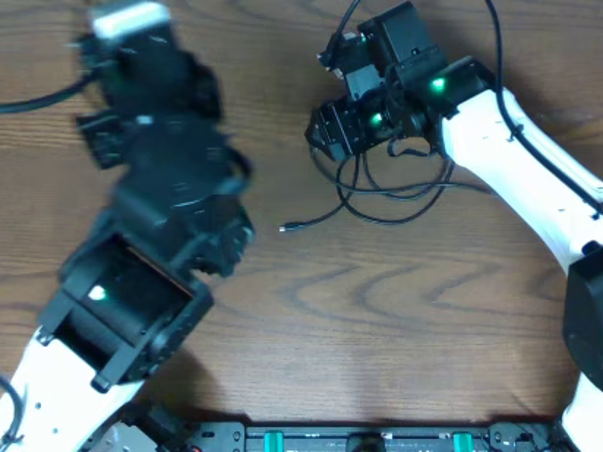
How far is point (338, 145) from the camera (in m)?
0.766
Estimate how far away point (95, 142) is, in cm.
46.1
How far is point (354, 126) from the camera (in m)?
0.747
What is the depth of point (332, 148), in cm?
76.2
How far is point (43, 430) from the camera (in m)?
0.392
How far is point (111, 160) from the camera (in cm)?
48.9
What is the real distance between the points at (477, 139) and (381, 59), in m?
0.161
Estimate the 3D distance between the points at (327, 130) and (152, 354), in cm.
40.1
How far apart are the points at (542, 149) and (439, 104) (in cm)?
9.9
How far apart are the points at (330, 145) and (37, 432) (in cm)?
45.3
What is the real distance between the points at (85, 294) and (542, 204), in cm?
33.0
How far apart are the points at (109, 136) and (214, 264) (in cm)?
11.5
